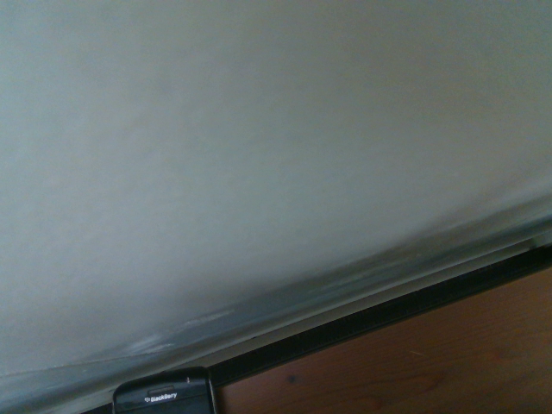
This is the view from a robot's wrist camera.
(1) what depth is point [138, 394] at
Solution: 12.1 in.
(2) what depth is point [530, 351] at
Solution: 12.4 in.
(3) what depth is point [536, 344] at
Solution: 12.4 in.
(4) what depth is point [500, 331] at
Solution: 12.5 in.
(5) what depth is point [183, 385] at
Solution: 12.1 in.
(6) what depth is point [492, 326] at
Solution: 12.5 in.
